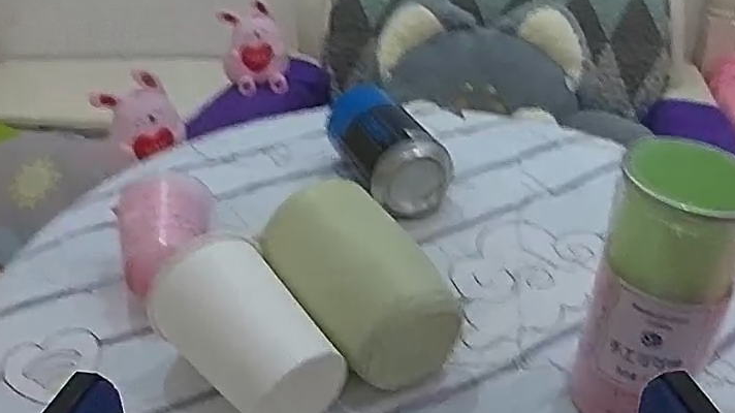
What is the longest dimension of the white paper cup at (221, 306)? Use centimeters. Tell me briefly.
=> I'd put the white paper cup at (221, 306) at 10.5 centimetres.
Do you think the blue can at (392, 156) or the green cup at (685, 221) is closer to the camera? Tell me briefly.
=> Going with the green cup.
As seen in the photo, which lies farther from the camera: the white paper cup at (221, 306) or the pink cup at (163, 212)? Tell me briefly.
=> The more distant is the pink cup.
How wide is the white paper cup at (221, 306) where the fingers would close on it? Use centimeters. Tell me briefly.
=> Just about 5.8 centimetres.
